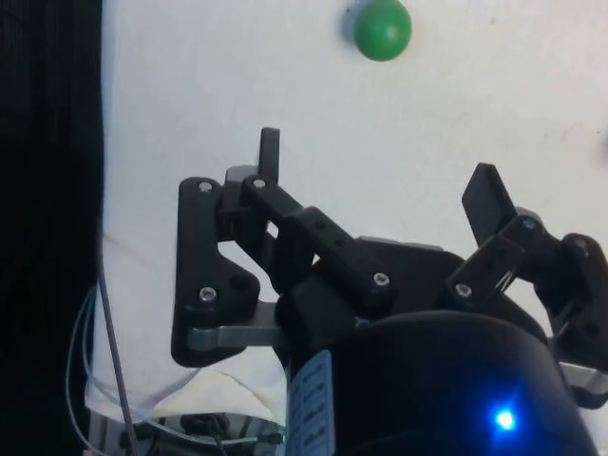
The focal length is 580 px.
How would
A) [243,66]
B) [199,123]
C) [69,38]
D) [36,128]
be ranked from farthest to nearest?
[36,128] > [69,38] > [199,123] > [243,66]

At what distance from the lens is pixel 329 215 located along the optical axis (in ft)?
1.921

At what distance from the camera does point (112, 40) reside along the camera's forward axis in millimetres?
466

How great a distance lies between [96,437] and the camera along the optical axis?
0.868 m

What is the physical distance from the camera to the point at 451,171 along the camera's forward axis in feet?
1.807

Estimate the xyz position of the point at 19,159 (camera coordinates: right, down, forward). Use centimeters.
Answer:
(-58.4, -16.2, 118.8)

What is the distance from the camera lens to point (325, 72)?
0.483 m

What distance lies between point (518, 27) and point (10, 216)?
1.036m

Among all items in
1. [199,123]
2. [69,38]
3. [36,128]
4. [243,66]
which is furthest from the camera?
[36,128]

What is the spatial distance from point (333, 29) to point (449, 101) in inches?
4.71

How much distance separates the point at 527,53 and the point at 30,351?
927 mm

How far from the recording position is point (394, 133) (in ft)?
1.713

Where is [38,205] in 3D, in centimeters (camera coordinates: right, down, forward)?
(-54.2, -6.6, 118.0)

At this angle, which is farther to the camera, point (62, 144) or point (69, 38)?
point (62, 144)

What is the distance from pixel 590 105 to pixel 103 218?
47.0 cm

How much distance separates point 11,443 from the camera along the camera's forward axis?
1.001 metres

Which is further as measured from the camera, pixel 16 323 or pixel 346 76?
pixel 16 323

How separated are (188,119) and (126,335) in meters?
0.321

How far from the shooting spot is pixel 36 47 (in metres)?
1.062

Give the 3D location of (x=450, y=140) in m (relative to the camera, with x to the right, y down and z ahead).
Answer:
(0.132, -0.090, 0.528)

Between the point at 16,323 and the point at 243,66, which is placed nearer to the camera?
the point at 243,66

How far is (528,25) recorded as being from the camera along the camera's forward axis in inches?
18.06

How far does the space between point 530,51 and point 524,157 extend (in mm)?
104
